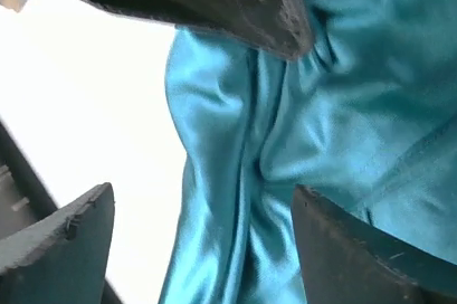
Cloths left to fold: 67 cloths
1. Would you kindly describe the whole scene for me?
A teal cloth lies bunched up beside a bright white area. Dark gripper fingers reach in from the lower corners, and another dark, blurry piece crosses the top. There is also a dark, out-of-focus shape along the left edge.
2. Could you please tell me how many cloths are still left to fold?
67 cloths
3. Looking at the image, is the napkin at (402, 96) situated on the gripper's left or right?
right
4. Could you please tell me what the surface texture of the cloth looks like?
The cloth is rumpled, with soft folds and creases running through it.
5. What's the forward offset of the napkin at (402, 96) from the fingertips along the tool axis, in m?
0.027 meters
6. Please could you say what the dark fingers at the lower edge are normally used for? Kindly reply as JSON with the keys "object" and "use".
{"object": "gripper fingers", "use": "grasping and holding objects"}
